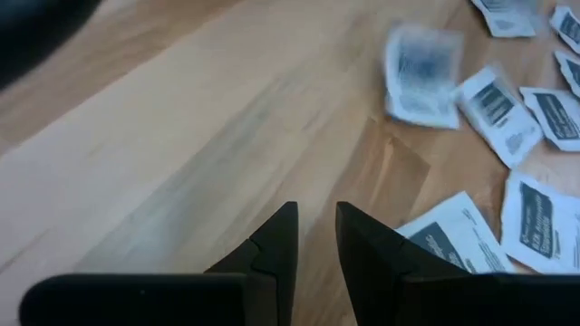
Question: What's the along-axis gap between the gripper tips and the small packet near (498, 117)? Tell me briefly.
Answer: Close to 81 millimeters.

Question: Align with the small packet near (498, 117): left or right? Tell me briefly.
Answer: Right, as far as I can tell.

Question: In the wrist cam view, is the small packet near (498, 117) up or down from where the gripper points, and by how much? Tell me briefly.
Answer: 23 millimeters up in the tool frame.

